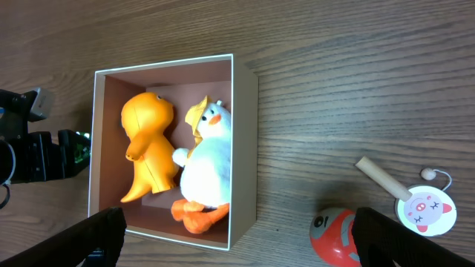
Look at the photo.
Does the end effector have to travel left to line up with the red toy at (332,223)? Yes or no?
no
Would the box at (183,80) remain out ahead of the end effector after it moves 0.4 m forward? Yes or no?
no
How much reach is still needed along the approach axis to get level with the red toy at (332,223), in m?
0.103 m
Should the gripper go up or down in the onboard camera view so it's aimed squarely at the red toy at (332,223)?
down
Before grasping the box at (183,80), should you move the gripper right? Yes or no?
no
